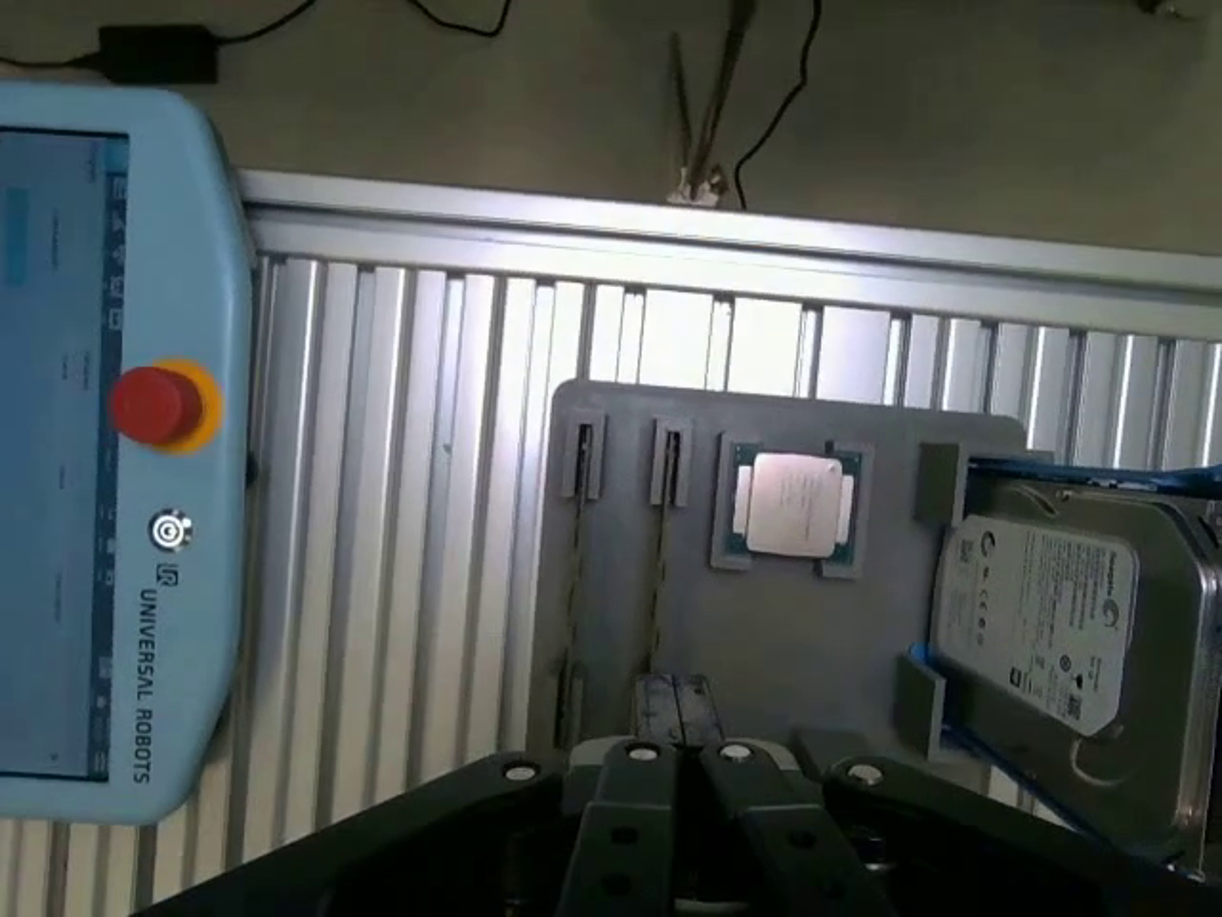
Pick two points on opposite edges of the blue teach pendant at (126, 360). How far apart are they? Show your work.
Physical size ≈ 29.5 cm
Opposite edges: (126, 88), (126, 824)
Apparent size = 824 - 88 = 736 px
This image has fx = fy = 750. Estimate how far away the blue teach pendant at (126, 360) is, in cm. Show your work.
Depth = focal length × physical size / apparent size = 750 × 29.5 / 736 = 30.1 cm
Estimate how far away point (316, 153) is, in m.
1.158
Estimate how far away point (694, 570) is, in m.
0.329
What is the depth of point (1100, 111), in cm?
116.3
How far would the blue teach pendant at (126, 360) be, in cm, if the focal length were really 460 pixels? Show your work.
Depth = focal length × physical size / apparent size = 460 × 29.5 / 736 = 18.4 cm
